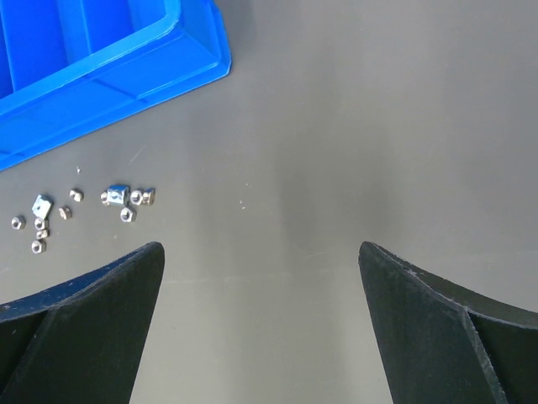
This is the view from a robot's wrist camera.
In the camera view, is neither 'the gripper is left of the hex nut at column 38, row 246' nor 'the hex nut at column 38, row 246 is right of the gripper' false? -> no
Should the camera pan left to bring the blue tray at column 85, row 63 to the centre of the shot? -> yes
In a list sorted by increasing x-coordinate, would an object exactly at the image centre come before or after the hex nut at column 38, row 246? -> after
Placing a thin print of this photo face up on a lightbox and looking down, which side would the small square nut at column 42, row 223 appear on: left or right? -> left
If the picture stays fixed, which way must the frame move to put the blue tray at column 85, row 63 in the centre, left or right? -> left
